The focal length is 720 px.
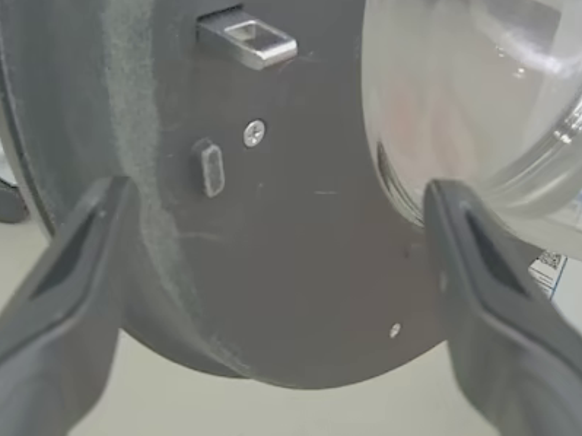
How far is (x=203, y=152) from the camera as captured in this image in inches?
6.47

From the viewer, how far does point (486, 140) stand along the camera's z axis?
0.212 meters

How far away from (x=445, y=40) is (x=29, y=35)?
11.0 cm

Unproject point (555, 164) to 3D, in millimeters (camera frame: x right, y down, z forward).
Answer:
(81, -16, 216)

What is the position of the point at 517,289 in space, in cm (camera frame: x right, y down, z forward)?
(2.5, 0.8, 8.0)

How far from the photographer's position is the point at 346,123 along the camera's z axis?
7.90 inches

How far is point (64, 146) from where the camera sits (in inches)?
5.95

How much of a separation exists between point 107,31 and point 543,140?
136 mm

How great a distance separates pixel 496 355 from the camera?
76 mm

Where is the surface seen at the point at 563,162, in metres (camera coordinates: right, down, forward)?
(0.083, -0.017, 0.216)

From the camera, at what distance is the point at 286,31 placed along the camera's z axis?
161mm

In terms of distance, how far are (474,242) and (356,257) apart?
0.510 feet

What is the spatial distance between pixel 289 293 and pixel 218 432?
16.00 inches

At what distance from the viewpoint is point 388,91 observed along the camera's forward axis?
0.661 ft

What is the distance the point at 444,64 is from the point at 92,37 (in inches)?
4.05

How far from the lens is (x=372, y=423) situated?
0.614 metres

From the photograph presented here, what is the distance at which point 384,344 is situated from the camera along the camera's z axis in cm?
29.8
